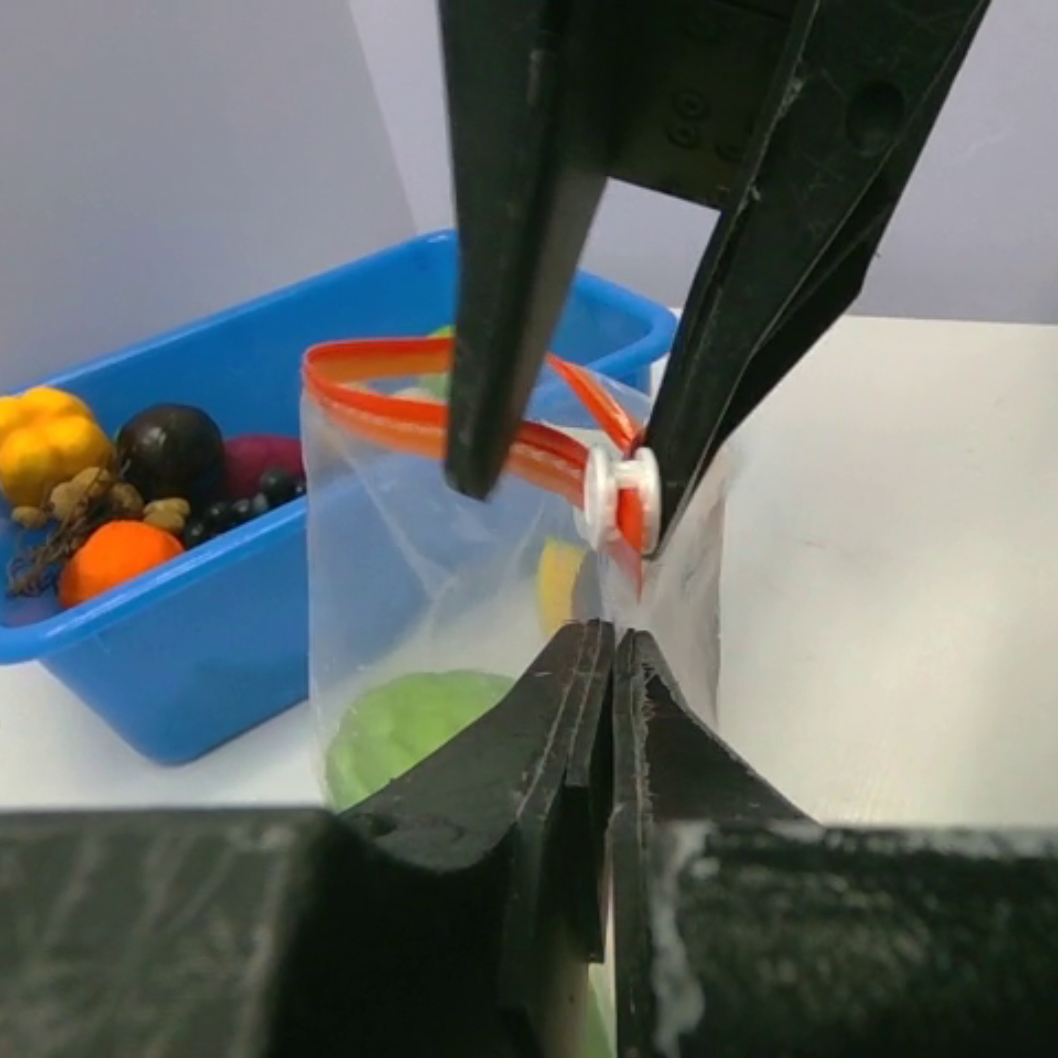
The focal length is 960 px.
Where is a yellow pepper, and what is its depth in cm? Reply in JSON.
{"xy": [38, 435], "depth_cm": 55.0}
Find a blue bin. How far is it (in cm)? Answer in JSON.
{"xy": [175, 651], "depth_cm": 45.1}
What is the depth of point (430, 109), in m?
0.90
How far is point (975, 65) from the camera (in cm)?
69.4
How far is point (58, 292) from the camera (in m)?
0.66
